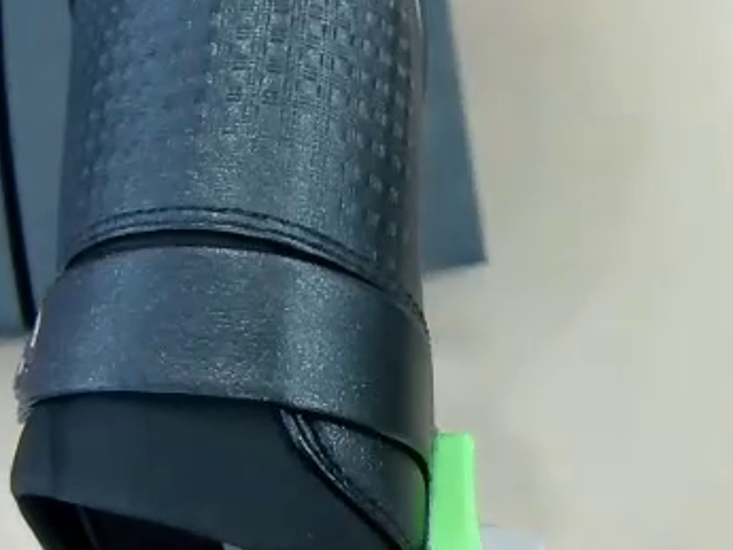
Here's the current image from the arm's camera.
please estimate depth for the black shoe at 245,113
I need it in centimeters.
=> approx. 11.3 centimeters
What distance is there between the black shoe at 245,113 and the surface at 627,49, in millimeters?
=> approx. 374 millimeters
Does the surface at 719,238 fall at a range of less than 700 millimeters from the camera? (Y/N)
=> Y
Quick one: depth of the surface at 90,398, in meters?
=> approx. 0.099 meters
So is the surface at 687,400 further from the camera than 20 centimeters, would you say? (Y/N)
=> Y
